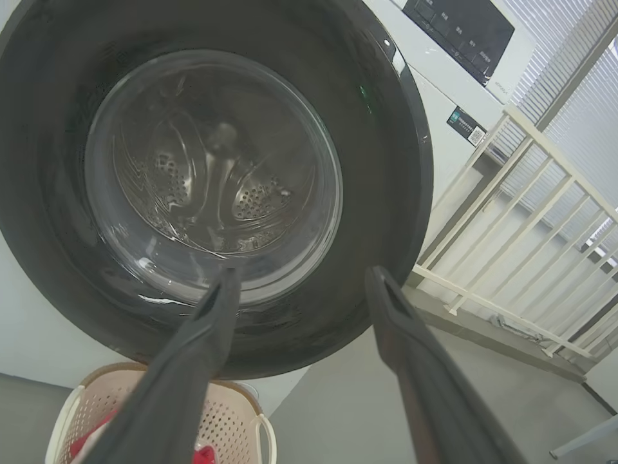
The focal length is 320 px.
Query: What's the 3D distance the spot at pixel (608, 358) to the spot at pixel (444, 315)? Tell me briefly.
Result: ~1.83 meters
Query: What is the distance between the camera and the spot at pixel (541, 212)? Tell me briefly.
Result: Approximately 1.72 meters.
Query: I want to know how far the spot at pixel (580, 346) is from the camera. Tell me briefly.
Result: 2.38 meters.
